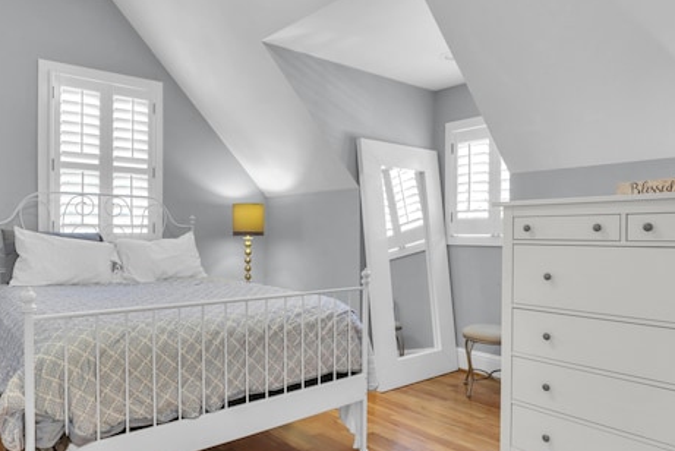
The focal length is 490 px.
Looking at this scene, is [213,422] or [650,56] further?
[650,56]

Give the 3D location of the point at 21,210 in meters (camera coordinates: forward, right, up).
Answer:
(3.19, -2.17, 0.11)

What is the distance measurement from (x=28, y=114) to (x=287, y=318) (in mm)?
2480

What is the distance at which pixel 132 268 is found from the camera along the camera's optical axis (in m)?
3.17

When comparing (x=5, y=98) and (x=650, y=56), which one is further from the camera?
(x=5, y=98)

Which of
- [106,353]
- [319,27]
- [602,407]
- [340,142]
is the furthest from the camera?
[340,142]

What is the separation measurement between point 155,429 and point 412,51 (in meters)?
2.77

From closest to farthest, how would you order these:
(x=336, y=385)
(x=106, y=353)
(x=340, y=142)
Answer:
1. (x=106, y=353)
2. (x=336, y=385)
3. (x=340, y=142)

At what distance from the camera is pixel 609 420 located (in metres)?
1.93

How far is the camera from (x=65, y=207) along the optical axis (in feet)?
11.0

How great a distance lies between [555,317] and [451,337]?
1.91 metres

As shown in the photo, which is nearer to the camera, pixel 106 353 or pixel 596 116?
pixel 106 353

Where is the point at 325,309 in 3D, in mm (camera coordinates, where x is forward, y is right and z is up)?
(2322, -60, -403)

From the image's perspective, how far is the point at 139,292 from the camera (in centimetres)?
270

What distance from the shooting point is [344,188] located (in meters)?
3.69

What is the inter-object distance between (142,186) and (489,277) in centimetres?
276

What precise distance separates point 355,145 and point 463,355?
186 centimetres

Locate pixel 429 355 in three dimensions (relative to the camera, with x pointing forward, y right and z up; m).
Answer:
(3.74, 0.69, -0.98)

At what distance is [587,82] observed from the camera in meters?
2.49

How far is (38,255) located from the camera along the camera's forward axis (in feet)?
9.31

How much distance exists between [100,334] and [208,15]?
93.6 inches

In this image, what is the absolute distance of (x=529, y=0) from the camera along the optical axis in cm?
231

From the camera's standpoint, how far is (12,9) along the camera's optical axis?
3.20 meters
